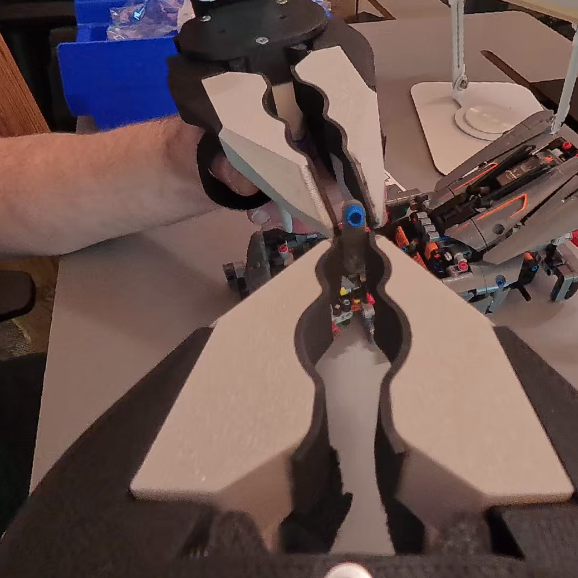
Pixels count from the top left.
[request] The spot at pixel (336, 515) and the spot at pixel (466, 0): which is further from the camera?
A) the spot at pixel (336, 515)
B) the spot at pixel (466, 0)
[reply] B
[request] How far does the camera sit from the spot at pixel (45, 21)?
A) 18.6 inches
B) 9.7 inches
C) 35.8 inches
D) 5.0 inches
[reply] C
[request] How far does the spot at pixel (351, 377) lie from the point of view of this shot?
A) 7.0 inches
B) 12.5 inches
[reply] B
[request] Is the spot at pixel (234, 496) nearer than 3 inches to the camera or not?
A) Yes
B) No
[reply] A
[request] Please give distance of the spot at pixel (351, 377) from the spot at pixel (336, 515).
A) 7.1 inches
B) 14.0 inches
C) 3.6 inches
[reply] C
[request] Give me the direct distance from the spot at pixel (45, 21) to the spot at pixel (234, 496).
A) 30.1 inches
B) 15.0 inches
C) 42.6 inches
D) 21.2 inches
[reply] C
